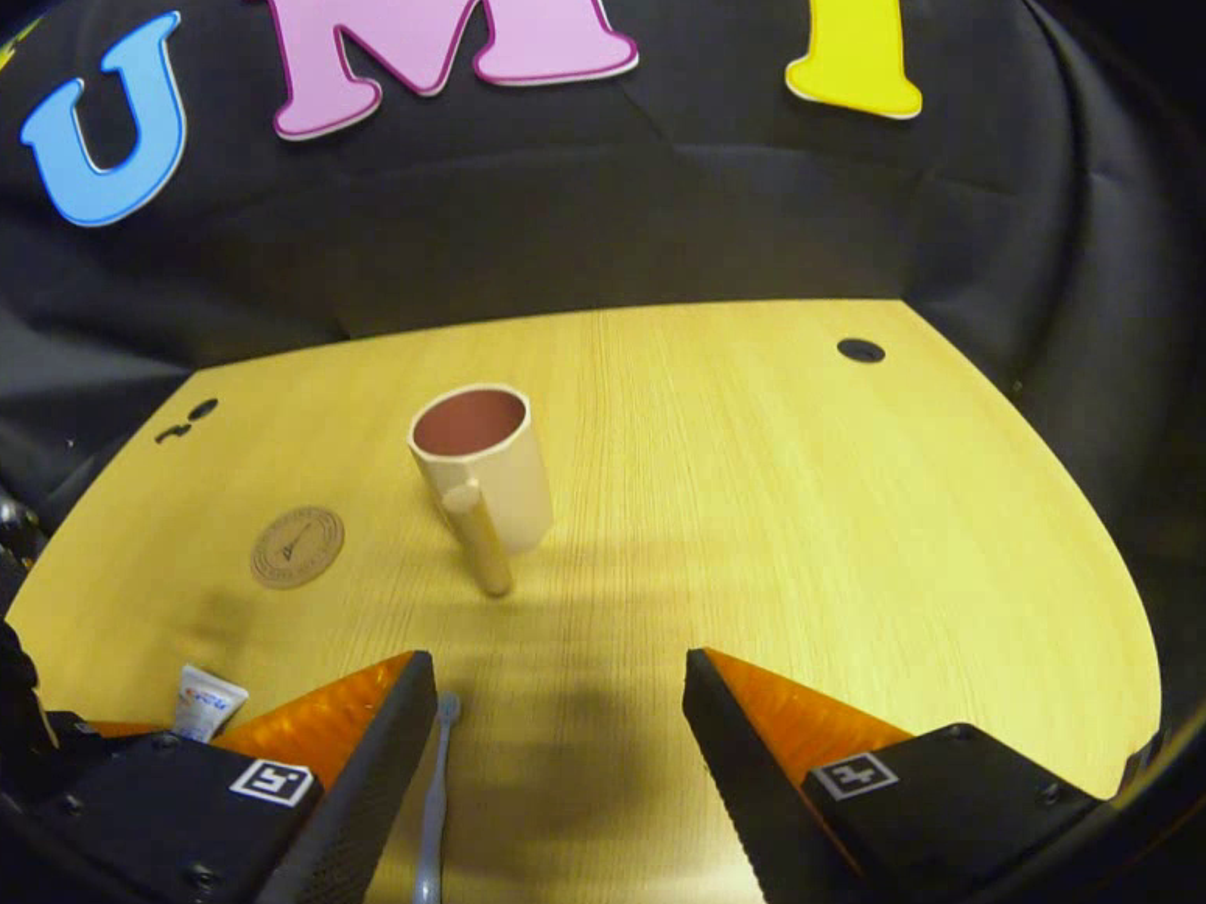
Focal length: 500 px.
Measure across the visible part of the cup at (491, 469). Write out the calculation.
Actual size ≈ 6.8 cm
Opposite edges: (428, 484), (542, 458)
Size in pixels = √((542 − 428)² + (484 − 458)²) = 117 px
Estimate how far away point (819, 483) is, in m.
0.316
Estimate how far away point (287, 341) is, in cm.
62.5
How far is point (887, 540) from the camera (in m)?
0.264
